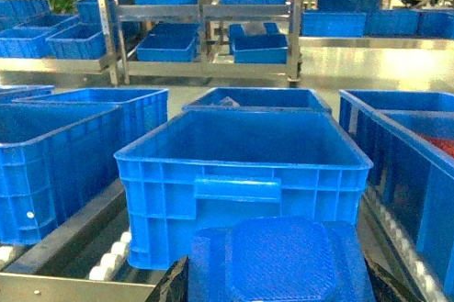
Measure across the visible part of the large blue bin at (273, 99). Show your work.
Real size ≈ 35.0 cm
Endpoints: (198, 98), (324, 100)
Apparent size = √((324 - 198)² + (100 - 98)²) = 126 px
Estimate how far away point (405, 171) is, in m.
0.644
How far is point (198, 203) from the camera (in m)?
0.470
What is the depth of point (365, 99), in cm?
123.3
